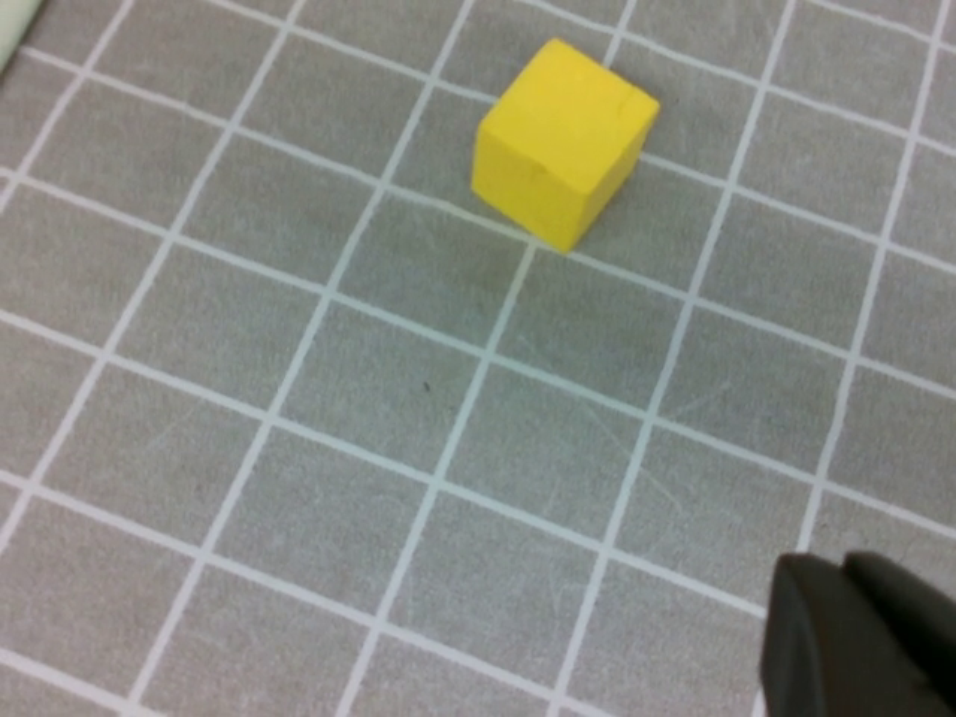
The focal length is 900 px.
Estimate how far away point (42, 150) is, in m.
0.267
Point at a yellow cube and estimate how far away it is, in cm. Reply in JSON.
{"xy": [565, 142], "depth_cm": 23.8}
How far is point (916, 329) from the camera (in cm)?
26.7
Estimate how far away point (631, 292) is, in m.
0.265
